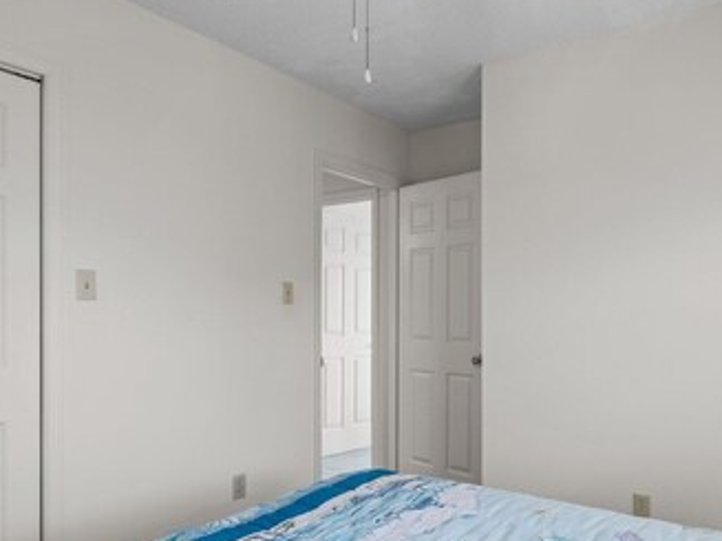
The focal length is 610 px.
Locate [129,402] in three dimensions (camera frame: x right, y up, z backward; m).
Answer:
(-0.91, -0.55, -2.57)

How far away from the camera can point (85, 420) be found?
7.97ft

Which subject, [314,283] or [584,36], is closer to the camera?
[584,36]

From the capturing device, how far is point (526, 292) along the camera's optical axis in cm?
284

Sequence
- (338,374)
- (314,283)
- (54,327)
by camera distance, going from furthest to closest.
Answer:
(338,374)
(314,283)
(54,327)

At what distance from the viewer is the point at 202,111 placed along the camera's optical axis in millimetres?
2922

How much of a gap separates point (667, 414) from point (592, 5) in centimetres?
170

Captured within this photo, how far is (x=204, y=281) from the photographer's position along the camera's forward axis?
2.87 m

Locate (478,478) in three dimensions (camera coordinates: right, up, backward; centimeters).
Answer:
(71, -126, -349)

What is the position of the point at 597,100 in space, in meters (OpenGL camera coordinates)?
(1.07, 0.75, -2.69)

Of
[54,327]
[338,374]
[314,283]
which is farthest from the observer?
[338,374]

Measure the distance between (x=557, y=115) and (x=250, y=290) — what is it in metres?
1.67

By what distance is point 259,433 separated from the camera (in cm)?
302

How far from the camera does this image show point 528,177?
289 centimetres

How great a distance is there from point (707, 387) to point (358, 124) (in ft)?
7.92

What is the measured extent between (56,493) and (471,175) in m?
2.56

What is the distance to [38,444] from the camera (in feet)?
7.59

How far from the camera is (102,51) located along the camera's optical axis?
8.57 feet

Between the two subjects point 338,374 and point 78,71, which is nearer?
point 78,71

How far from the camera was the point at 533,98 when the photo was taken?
2898mm

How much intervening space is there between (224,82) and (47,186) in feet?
3.17

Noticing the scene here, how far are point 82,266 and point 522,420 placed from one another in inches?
77.3
